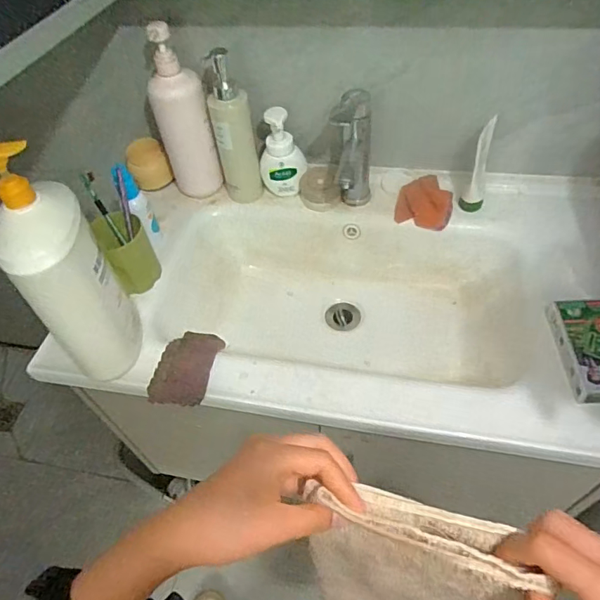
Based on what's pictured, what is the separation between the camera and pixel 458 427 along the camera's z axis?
22.61 inches

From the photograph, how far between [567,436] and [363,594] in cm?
30.2

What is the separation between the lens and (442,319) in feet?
2.602

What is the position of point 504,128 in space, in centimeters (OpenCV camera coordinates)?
(32.2, -27.1, 74.3)

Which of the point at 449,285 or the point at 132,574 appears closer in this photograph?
the point at 132,574

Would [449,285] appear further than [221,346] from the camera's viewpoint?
Yes

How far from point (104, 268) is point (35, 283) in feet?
0.270

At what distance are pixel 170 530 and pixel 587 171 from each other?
0.813 metres

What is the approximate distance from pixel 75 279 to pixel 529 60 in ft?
2.183

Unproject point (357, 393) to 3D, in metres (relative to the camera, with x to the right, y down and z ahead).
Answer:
(0.071, 0.117, 0.586)

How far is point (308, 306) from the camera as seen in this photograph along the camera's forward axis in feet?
2.816

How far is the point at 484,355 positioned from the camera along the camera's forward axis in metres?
0.707

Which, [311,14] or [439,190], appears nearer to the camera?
[311,14]

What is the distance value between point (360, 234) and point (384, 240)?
0.044m

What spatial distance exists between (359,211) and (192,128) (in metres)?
0.306

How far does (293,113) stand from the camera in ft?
2.615

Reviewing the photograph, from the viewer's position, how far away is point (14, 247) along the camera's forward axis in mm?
490

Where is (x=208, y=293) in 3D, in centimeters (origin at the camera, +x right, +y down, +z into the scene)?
(-15.9, -1.2, 81.8)

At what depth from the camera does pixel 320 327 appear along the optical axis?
82.3 centimetres

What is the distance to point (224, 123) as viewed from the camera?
0.737 metres

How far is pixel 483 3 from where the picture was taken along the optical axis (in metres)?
0.617

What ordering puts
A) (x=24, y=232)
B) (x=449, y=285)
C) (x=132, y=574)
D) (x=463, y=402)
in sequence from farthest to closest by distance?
(x=449, y=285), (x=463, y=402), (x=24, y=232), (x=132, y=574)

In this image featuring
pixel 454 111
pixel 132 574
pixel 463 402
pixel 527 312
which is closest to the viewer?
pixel 132 574
